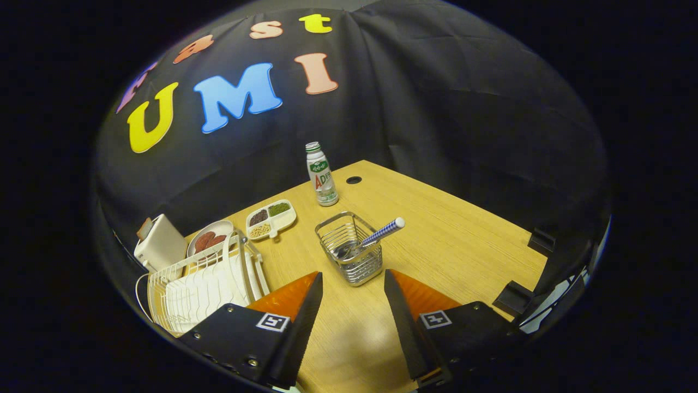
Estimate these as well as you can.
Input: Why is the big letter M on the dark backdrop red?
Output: The letter M is actually blue, not red.
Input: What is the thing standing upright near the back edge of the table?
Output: A white and green bottle
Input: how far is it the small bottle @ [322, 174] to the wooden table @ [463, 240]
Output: 38.5 centimetres or so.
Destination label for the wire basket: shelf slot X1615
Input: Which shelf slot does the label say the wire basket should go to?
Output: The label says it should go to shelf slot X1615.
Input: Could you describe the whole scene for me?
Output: A two-jawed gripper reaches over a light wooden table holding a wire basket, a bottle, a divided dish of food and a white rack. Behind the table hangs dark fabric decorated with colourful letters.
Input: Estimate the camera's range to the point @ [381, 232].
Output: It's roughly 21.3 centimetres from the lens.
